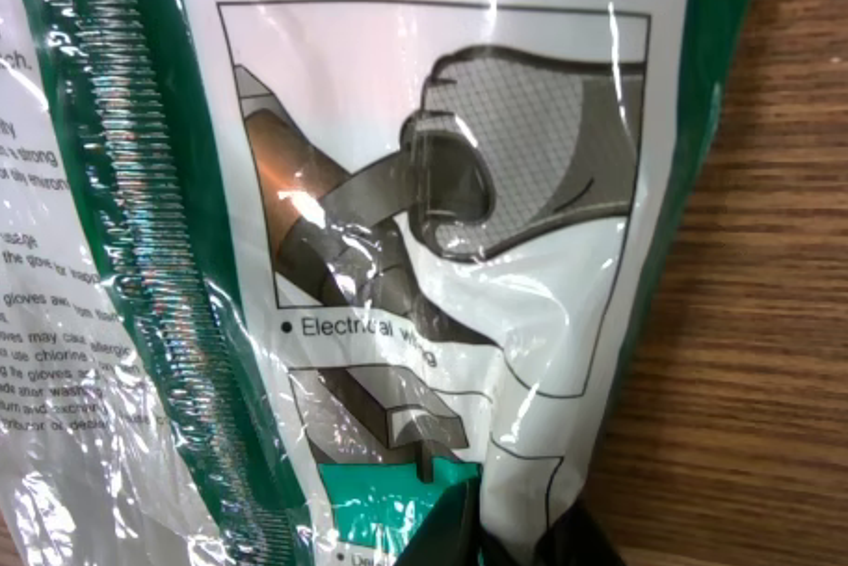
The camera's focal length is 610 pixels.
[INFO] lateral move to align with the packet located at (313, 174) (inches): 1.0 to the left
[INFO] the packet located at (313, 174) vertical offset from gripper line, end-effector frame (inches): 2.1 up
